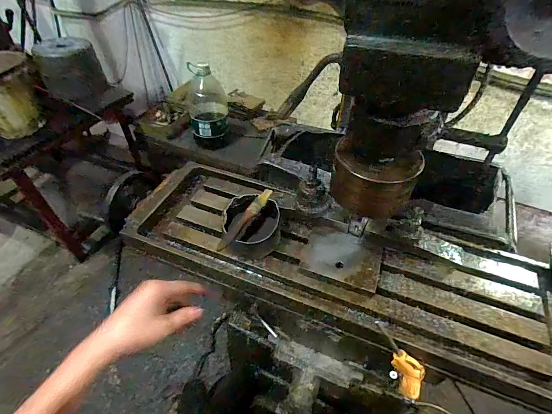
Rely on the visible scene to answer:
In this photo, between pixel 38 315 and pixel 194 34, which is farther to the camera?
pixel 194 34

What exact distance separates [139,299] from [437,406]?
1191mm

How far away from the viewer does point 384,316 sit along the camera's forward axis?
48.3cm

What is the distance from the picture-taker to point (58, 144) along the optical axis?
4.578 feet

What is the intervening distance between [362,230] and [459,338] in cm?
21.5

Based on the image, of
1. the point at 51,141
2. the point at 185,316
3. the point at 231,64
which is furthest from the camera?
the point at 231,64

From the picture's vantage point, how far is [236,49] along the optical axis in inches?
67.69

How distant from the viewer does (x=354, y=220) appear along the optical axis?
0.556 m

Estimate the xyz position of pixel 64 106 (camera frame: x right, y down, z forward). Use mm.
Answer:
(-903, -429, 1325)

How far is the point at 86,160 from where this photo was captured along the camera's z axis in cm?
164.3

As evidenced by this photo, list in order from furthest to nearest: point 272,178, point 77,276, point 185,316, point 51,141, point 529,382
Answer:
point 77,276 > point 51,141 > point 272,178 > point 529,382 > point 185,316

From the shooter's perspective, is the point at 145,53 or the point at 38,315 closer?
the point at 38,315

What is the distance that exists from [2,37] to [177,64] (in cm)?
86.3

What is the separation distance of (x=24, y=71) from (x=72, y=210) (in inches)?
29.06

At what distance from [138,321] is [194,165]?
430mm

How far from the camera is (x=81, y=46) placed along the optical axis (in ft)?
4.343

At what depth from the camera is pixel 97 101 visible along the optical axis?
4.780 feet

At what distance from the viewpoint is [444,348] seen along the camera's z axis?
0.461 m

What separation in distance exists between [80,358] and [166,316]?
91 mm

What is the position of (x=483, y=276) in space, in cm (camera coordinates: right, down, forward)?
(35.3, 11.9, 52.8)

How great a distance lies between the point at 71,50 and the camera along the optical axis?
50.62 inches

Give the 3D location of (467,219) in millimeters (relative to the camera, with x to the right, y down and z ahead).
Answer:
(367, 24, 595)

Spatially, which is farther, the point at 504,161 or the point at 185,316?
the point at 504,161
